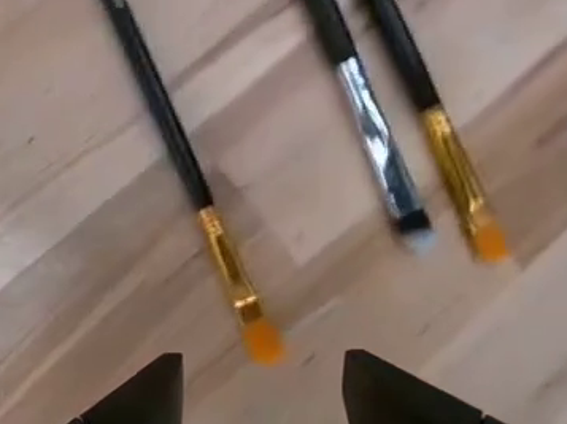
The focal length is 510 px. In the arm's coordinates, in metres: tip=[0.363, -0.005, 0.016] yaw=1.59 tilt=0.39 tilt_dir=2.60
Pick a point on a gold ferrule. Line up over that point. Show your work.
Gold ferrule: pixel (242, 296)
Where the gripper would land: (244, 350)
Gap right in the image ≈ -0.002 m
Gap up in the image ≈ 0.014 m
Image right, in the arm's axes = (cos(yaw), sin(yaw)) = (cos(1.59), sin(1.59)) = (-0.019, 1.000)
Image up, in the arm's axes = (-sin(yaw), cos(yaw)) = (-1.000, -0.019)
Move = gap right * image right + gap up * image up = -0.002 * (-0.019, 1.000) + 0.014 * (-1.000, -0.019) = (-0.014, -0.002) m
Target = tip + move = (0.363, -0.005) + (-0.014, -0.002) = (0.349, -0.007) m
Distance to move = sqrt((-0.014)^2 + (-0.002)^2) = 0.014 m
Lined up to begin with (within 0.02 m)? 0.014 < 0.02, so yes
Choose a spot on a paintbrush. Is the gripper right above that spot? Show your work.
Paintbrush: pixel (264, 343)
Where the gripper would land: (244, 350)
Gap right in the image ≈ 0.005 m
Gap up in the image ≈ 0.002 m
Image right, in the arm's axes = (cos(yaw), sin(yaw)) = (cos(1.59), sin(1.59)) = (-0.019, 1.000)
Image up, in the arm's axes = (-sin(yaw), cos(yaw)) = (-1.000, -0.019)
Move = gap right * image right + gap up * image up = 0.005 * (-0.019, 1.000) + 0.002 * (-1.000, -0.019) = (-0.002, 0.005) m
Target = tip + move = (0.363, -0.005) + (-0.002, 0.005) = (0.361, 0.000) m
Distance to move = sqrt((-0.002)^2 + 0.005^2) = 0.005 m
Lined up (within 0.02 m)? 0.005 < 0.02, so yes
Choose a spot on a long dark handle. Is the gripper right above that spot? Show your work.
Long dark handle: pixel (134, 43)
Where the gripper would land: (244, 350)
Gap right in the image ≈ -0.029 m
Gap up in the image ≈ 0.074 m
Image right, in the arm's axes = (cos(yaw), sin(yaw)) = (cos(1.59), sin(1.59)) = (-0.019, 1.000)
Image up, in the arm's axes = (-sin(yaw), cos(yaw)) = (-1.000, -0.019)
Move = gap right * image right + gap up * image up = -0.029 * (-0.019, 1.000) + 0.074 * (-1.000, -0.019) = (-0.073, -0.030) m
Target = tip + move = (0.363, -0.005) + (-0.073, -0.030) = (0.290, -0.035) m
Distance to move = sqrt((-0.073)^2 + (-0.030)^2) = 0.079 m
Lined up (within 0.02 m)? 0.079 >= 0.02, so no
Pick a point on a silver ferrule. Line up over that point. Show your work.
Silver ferrule: pixel (401, 196)
Where the gripper would land: (244, 350)
Gap right in the image ≈ 0.042 m
Gap up in the image ≈ 0.040 m
Image right, in the arm's axes = (cos(yaw), sin(yaw)) = (cos(1.59), sin(1.59)) = (-0.019, 1.000)
Image up, in the arm's axes = (-sin(yaw), cos(yaw)) = (-1.000, -0.019)
Move = gap right * image right + gap up * image up = 0.042 * (-0.019, 1.000) + 0.040 * (-1.000, -0.019) = (-0.041, 0.041) m
Target = tip + move = (0.363, -0.005) + (-0.041, 0.041) = (0.322, 0.036) m
Distance to move = sqrt((-0.041)^2 + 0.041^2) = 0.058 m
Lined up to begin with (within 0.02 m)? 0.058 >= 0.02, so no
